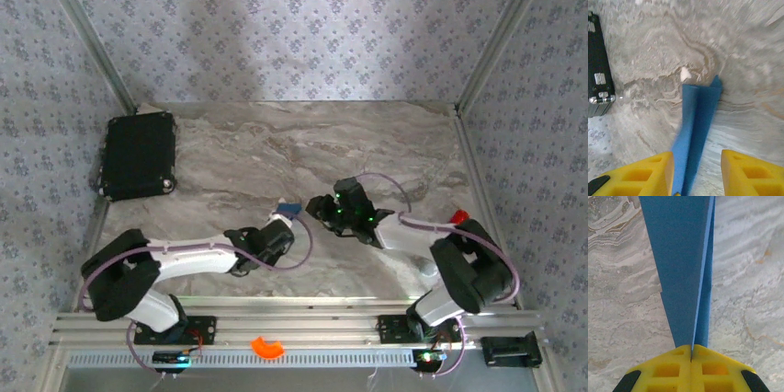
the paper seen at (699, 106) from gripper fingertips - 3.6 inches
